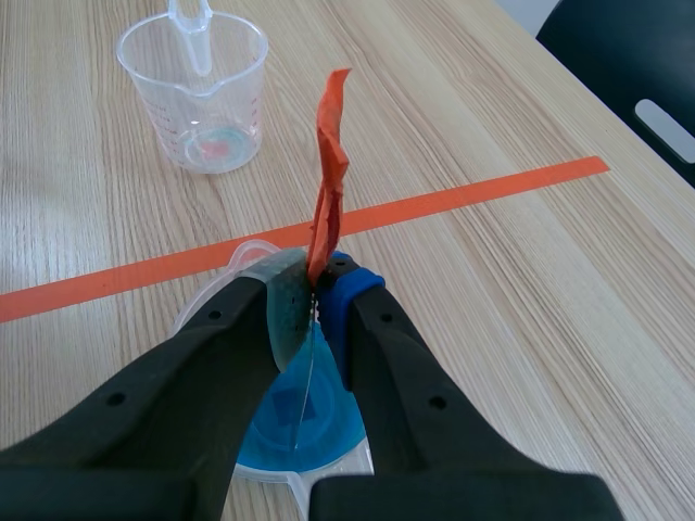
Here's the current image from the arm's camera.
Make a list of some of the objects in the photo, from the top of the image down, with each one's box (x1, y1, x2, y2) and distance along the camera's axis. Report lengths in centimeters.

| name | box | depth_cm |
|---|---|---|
| clear plastic measuring cup | [116, 0, 268, 174] | 33.0 |
| black chair | [538, 0, 695, 186] | 50.2 |
| clear plastic spoon | [168, 0, 213, 76] | 29.9 |
| orange tape strip | [0, 156, 609, 322] | 26.3 |

